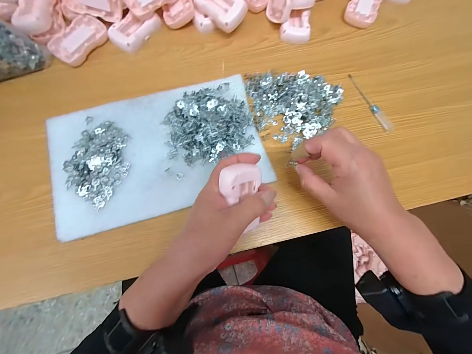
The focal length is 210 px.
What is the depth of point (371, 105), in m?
0.343
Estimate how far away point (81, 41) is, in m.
0.337
